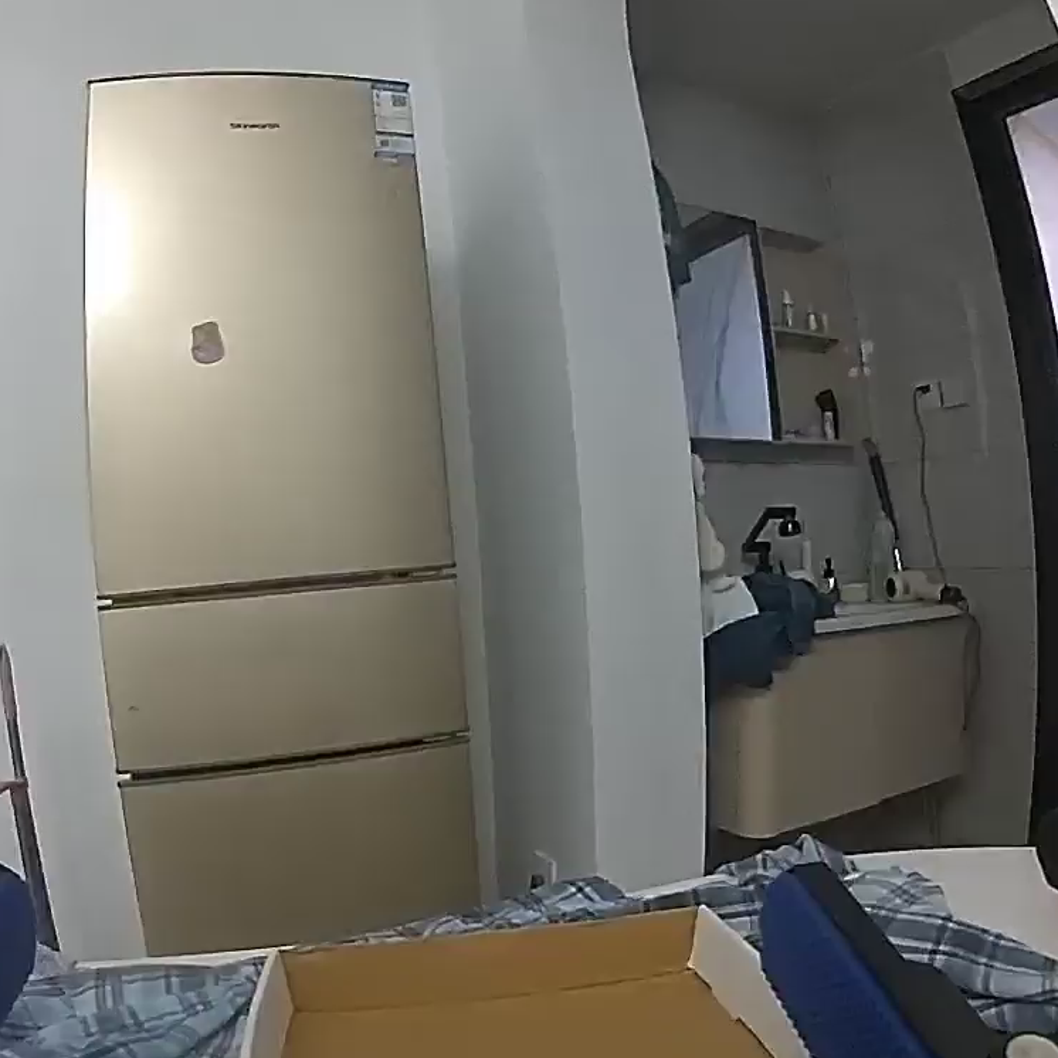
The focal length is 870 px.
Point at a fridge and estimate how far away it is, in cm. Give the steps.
Pixel: (261, 377)
Opposite edges: (93, 521), (447, 491)
Span in pixels = √((447 − 93)² + (521 − 491)²) = 355 px
Physical span ≈ 51.8 cm
Distance = focal length × physical span / span in pixels = 870 × 51.8 / 355 = 126.9 cm
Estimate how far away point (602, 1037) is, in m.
0.391
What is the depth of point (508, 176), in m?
1.552
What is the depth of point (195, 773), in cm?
120.0
